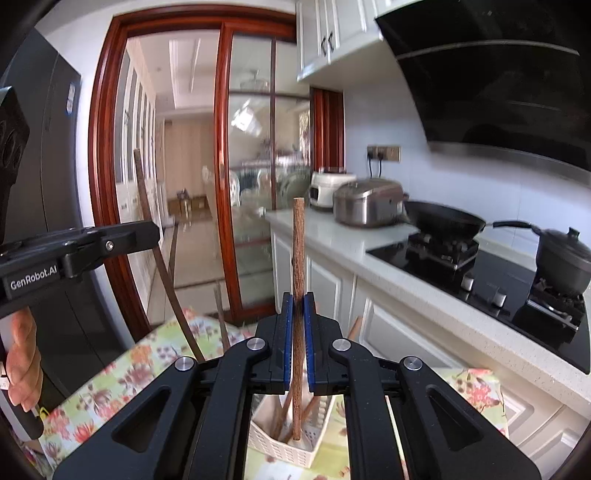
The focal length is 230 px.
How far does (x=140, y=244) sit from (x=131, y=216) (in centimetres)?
191.3

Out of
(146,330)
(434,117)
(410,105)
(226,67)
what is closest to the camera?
(434,117)

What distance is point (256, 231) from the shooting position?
4.995 ft

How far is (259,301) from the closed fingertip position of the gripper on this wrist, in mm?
1637

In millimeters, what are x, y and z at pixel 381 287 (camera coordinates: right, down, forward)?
(225, 118, 578)

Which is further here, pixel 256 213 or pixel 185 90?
pixel 185 90

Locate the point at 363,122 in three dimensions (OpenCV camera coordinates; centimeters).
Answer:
(41.8, -77.1, 125.8)

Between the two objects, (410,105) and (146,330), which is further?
(146,330)

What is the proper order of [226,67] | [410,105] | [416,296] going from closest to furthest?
[416,296] → [410,105] → [226,67]

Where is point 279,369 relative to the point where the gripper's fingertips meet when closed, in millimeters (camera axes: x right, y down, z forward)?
(-7, 7, -59)

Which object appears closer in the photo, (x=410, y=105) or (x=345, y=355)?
(x=345, y=355)

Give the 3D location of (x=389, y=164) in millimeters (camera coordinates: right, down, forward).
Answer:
(521, -448, 1157)

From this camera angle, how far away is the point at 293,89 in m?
1.311

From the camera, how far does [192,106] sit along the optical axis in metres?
3.640

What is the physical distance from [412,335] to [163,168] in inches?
228.54

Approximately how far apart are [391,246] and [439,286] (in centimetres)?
29.3

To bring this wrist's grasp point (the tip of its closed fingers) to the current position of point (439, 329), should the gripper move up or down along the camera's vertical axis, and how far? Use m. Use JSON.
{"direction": "down", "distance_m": 0.162}

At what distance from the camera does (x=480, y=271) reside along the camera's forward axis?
53.7cm

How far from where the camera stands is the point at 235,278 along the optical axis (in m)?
1.498

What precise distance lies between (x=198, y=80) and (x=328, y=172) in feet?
11.608

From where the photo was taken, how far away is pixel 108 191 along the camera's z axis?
0.954 meters

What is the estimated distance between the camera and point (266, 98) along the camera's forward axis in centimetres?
126.5

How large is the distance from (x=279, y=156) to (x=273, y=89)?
0.477m

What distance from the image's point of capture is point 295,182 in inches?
61.84

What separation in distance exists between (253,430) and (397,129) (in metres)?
1.335

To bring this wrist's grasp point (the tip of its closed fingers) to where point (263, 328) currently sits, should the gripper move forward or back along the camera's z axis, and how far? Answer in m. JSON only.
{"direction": "back", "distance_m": 0.037}

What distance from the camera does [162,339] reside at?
0.452 metres
